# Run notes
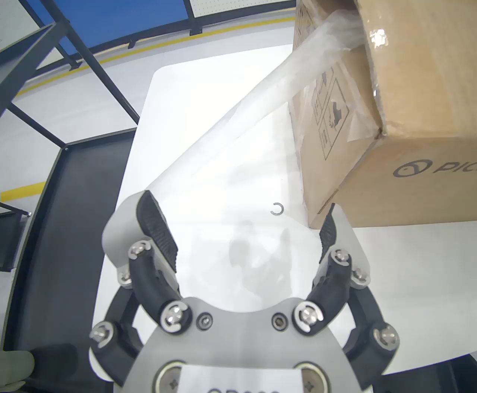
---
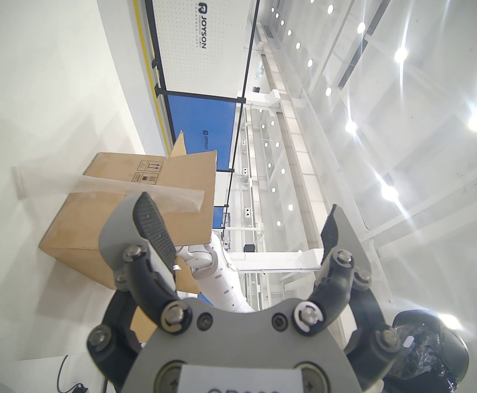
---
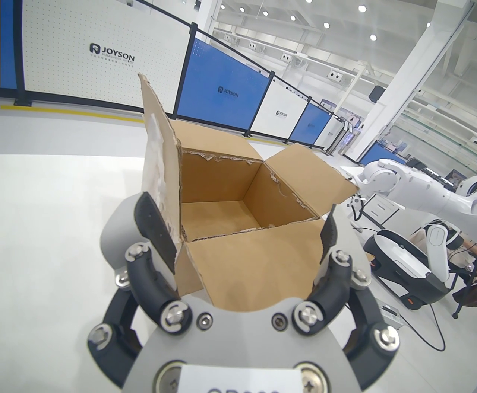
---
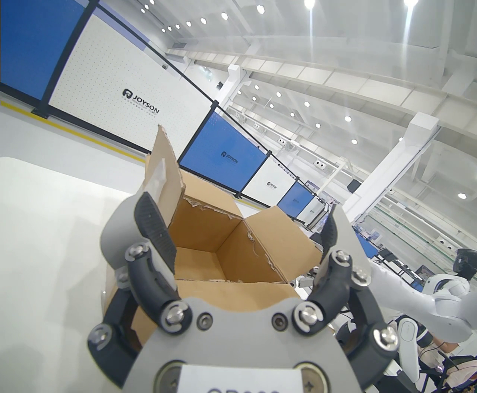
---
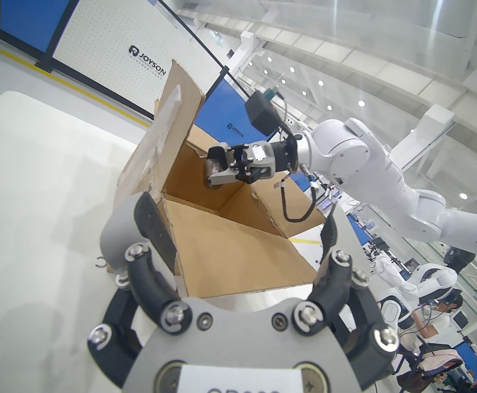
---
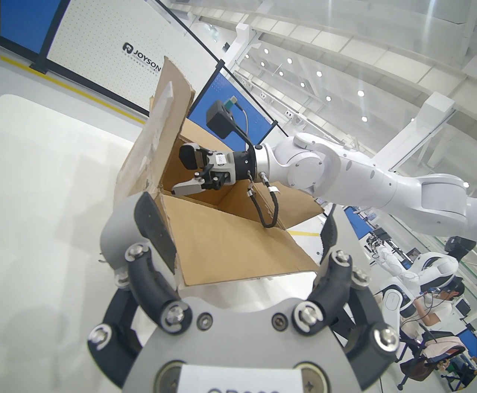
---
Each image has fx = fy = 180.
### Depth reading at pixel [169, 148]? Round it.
approximately 19 cm

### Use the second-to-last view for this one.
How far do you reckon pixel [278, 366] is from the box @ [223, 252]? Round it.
approximately 15 cm

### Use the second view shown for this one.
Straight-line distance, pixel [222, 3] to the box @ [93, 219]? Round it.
approximately 233 cm

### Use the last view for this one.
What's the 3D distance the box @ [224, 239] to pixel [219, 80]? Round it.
approximately 273 cm

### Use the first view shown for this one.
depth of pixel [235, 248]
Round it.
approximately 22 cm

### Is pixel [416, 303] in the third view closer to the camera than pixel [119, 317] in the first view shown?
no

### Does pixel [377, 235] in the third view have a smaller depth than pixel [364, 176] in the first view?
no

